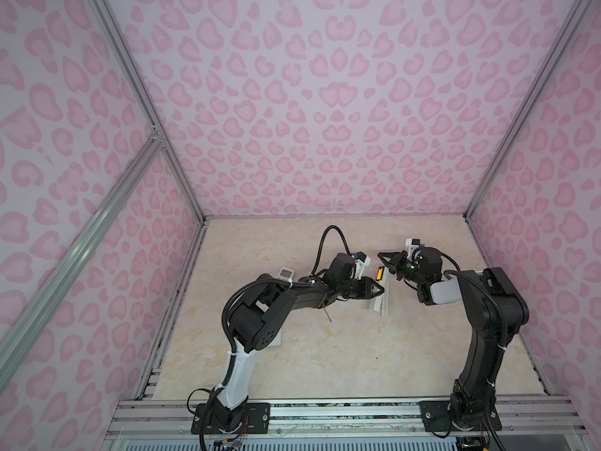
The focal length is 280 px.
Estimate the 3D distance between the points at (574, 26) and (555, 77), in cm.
12.1
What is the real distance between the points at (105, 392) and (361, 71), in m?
1.131
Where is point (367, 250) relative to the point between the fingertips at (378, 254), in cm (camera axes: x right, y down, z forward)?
-1.6, -1.0, 12.4
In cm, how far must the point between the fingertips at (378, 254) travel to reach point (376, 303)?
18.4
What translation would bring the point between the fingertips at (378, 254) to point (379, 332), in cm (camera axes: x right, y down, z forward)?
-1.3, 24.7, -9.2
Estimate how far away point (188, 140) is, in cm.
97.8
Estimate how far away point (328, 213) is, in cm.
125.9
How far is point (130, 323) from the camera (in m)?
0.826
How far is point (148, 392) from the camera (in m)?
0.814
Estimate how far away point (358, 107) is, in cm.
91.5
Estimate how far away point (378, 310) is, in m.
0.891
